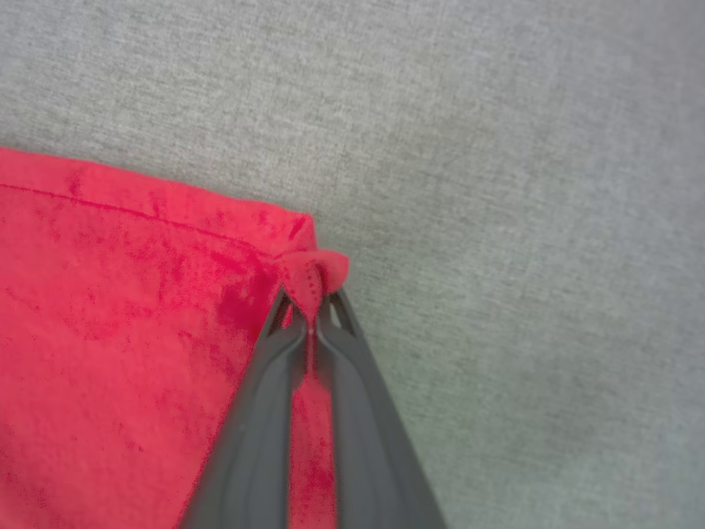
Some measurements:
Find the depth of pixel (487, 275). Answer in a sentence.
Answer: In this image, the depth of pixel (487, 275) is roughly 132 mm.
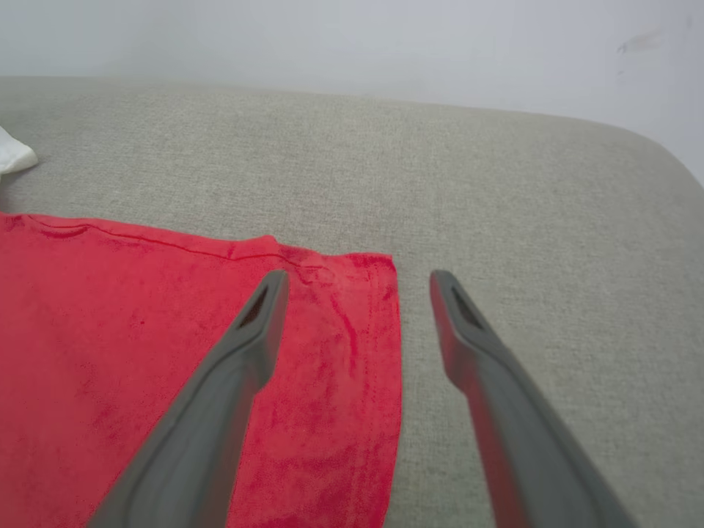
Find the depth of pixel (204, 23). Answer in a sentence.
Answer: In this image, the depth of pixel (204, 23) is roughly 497 mm.
